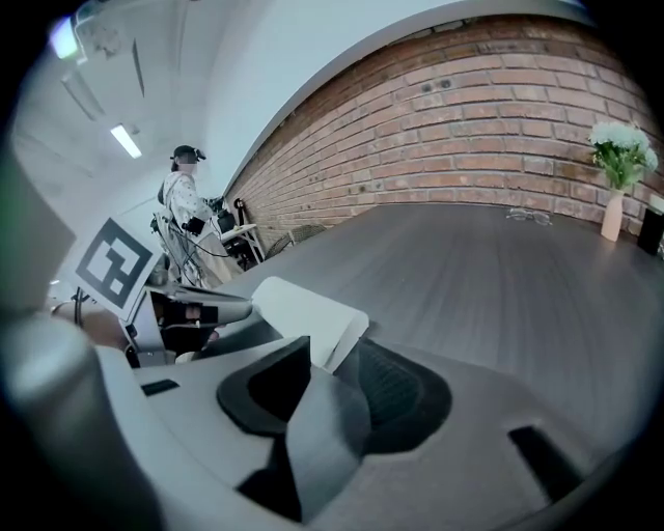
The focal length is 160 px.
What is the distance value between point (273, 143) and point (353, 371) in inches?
59.12

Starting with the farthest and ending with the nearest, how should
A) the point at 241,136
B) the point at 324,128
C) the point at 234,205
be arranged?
1. the point at 234,205
2. the point at 241,136
3. the point at 324,128

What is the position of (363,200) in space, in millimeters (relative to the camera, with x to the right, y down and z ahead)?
(154, -318, 777)

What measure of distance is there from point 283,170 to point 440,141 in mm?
1115

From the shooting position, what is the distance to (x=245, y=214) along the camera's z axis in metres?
2.455

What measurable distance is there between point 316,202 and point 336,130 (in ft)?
1.578

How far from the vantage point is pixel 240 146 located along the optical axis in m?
1.193

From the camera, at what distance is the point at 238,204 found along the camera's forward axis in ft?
7.429

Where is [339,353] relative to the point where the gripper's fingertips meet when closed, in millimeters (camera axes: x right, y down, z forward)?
(12, 28, 20)

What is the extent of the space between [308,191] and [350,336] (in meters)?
1.095

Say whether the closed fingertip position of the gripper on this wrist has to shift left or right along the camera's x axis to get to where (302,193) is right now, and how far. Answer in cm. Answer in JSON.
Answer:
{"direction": "left", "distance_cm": 23.0}

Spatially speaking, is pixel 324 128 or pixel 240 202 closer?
pixel 324 128

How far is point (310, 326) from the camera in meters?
0.146

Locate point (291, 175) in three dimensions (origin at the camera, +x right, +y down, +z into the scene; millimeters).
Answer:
(-332, -665, 1102)

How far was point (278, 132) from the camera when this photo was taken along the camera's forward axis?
0.948 m

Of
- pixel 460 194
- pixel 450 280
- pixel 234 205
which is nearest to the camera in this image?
pixel 450 280

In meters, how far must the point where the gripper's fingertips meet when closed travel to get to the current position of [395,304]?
0.102

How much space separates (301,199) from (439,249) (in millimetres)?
1107

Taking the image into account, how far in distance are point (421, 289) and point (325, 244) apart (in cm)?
27.4

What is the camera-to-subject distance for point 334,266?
0.289 metres

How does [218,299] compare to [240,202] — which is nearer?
[218,299]

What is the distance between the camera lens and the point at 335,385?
0.111 m

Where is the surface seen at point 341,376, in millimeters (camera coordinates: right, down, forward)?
(7, 99, 117)

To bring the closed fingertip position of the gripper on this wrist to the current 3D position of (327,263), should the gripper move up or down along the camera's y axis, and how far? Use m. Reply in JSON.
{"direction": "up", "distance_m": 0.049}

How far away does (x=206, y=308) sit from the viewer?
13.4 centimetres

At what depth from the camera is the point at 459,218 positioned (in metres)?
0.347
